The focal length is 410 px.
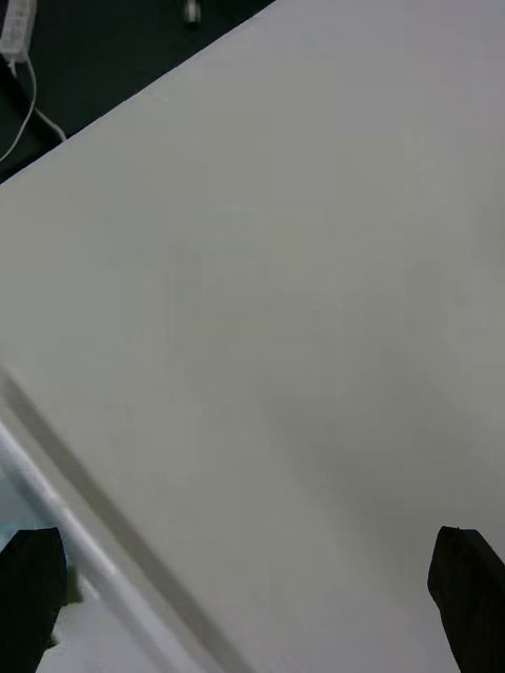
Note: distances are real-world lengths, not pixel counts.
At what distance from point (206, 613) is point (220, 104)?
1.619 ft

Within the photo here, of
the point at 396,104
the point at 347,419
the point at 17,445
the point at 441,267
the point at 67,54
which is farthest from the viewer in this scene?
the point at 67,54

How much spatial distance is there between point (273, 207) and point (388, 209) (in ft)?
0.392

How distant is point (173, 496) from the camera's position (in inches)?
13.85

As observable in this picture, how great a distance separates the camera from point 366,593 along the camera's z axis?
0.338m

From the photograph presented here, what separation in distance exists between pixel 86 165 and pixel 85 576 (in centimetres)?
38.1

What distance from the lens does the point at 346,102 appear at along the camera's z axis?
454mm

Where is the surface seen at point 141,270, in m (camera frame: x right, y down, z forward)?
(-0.105, -0.064, 0.400)

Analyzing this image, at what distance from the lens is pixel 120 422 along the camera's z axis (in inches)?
14.38

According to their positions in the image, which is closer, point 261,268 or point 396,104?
point 261,268

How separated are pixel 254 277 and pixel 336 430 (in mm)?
163

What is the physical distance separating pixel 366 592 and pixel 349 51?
1.835 ft

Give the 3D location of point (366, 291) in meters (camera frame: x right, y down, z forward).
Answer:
(0.113, -0.044, 0.401)

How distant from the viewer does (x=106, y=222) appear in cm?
41.1

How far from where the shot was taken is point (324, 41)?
47.3cm

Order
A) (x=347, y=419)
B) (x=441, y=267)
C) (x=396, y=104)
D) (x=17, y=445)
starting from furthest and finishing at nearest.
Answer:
1. (x=396, y=104)
2. (x=441, y=267)
3. (x=347, y=419)
4. (x=17, y=445)

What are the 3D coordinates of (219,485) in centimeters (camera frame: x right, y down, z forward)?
(-2.7, 12.8, 35.5)

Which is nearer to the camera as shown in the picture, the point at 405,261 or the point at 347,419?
the point at 347,419

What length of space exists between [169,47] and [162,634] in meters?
1.635

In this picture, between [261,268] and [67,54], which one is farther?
[67,54]

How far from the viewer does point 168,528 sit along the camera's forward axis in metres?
0.346

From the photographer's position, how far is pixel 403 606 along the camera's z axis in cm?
33.7

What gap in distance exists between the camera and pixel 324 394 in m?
0.376
